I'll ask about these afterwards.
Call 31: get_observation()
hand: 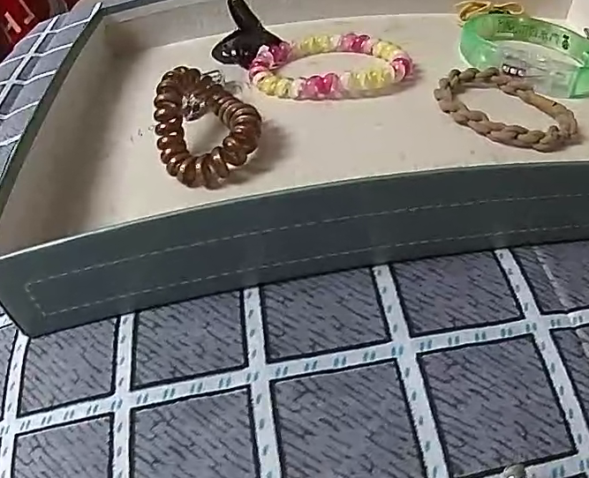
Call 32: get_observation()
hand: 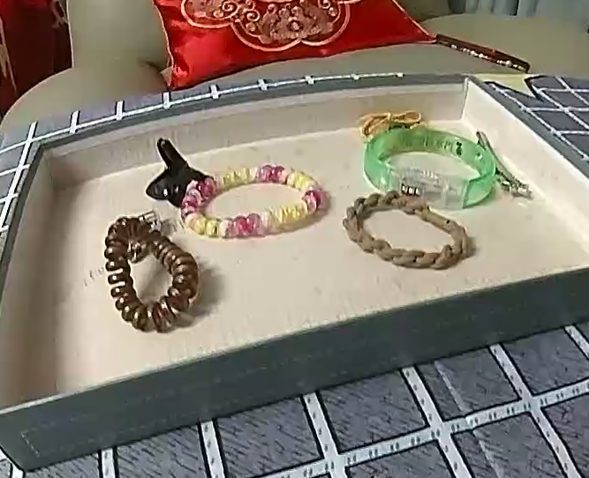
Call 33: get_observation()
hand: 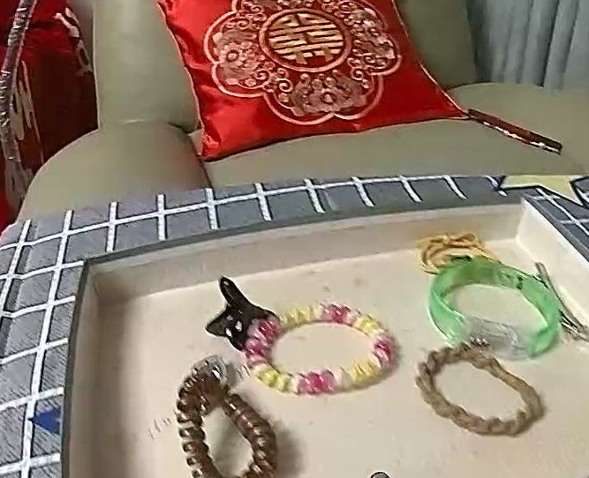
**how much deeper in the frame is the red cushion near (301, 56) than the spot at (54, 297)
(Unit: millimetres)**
489

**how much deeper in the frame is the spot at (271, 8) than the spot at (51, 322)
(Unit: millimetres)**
548

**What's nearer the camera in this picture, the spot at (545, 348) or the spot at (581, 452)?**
spot at (581, 452)

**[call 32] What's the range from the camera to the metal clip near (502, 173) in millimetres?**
305

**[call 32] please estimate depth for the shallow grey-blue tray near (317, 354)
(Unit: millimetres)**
180

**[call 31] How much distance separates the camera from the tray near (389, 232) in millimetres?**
153

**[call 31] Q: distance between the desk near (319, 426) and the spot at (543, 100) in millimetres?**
172

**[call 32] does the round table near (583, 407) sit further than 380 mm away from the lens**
no

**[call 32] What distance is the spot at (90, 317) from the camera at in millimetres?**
231

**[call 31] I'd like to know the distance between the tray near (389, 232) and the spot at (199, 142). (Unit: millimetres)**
99

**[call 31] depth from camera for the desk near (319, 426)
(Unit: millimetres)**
128

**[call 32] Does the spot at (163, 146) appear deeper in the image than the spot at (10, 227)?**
yes

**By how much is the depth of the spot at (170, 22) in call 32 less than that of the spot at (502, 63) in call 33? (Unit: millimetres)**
350

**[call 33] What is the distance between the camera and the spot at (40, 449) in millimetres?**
235

